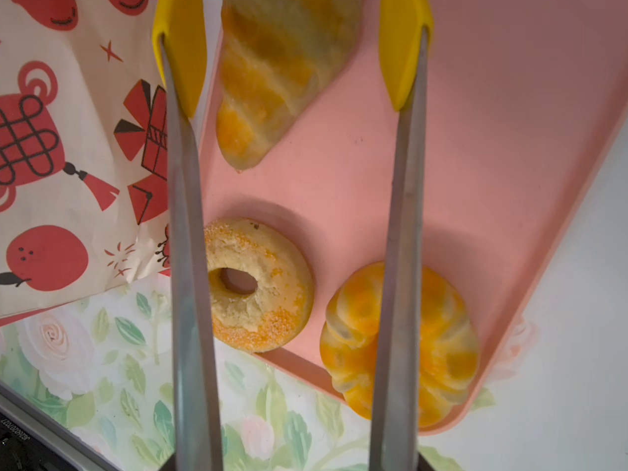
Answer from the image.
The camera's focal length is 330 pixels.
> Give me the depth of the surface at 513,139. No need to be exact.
Approx. 19 centimeters.
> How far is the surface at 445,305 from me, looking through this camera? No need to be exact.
Approx. 17 centimeters.
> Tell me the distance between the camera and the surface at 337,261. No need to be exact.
Approx. 22 centimeters.
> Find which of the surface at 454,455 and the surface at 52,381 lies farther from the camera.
The surface at 52,381.
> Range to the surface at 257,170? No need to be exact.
Approx. 23 centimeters.
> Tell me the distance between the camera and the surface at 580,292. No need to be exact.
Approx. 19 centimeters.
